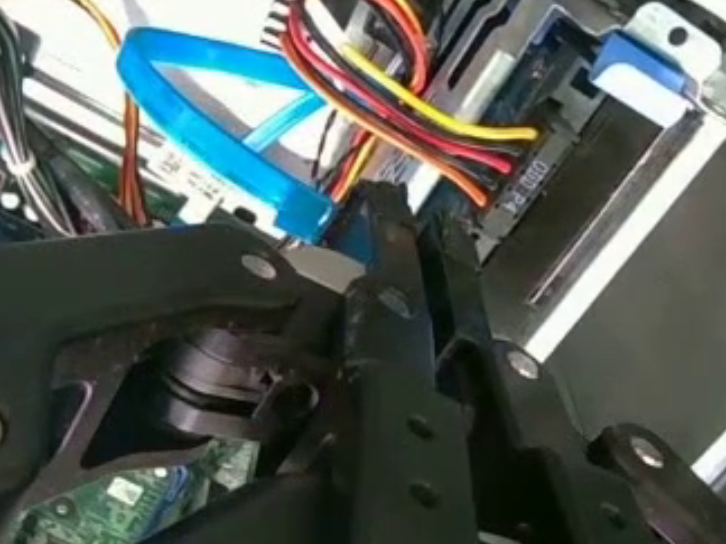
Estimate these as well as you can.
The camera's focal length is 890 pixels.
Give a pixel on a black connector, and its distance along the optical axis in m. (518, 182), 0.159 m
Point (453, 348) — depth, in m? around 0.130 m
